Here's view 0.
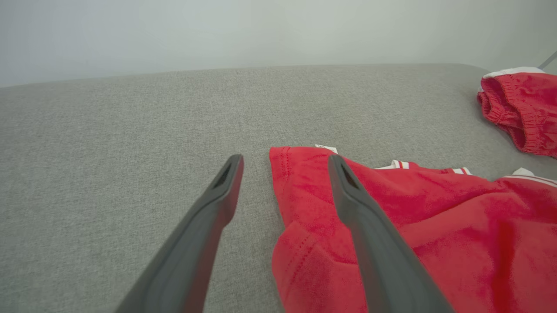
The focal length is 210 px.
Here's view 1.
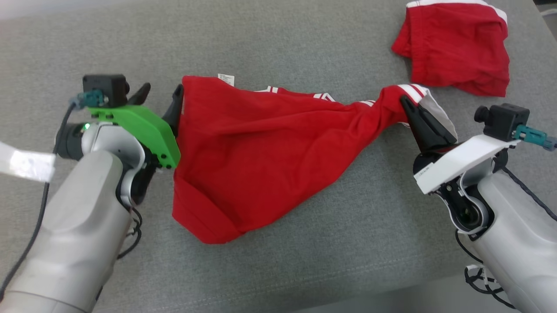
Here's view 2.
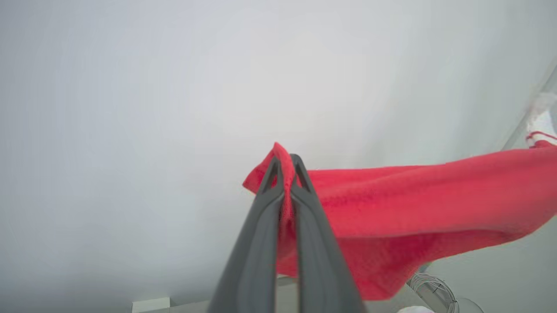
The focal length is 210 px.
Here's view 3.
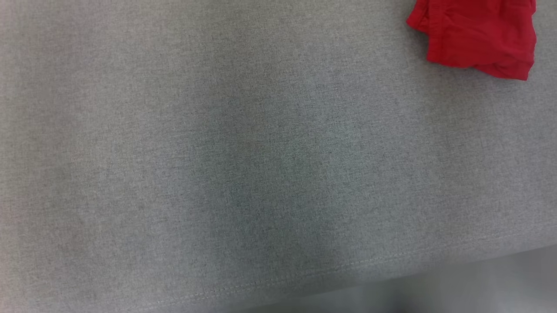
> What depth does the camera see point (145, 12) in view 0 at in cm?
31.5
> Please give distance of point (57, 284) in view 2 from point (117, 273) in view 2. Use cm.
10.6
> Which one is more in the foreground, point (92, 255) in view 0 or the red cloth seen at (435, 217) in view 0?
point (92, 255) in view 0
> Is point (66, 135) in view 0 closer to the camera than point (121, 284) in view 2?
yep
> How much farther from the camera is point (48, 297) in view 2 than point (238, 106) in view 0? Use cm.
14.2
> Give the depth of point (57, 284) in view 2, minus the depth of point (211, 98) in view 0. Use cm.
15.0
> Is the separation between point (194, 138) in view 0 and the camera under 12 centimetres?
nope
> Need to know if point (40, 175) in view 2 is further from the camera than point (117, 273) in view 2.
nope
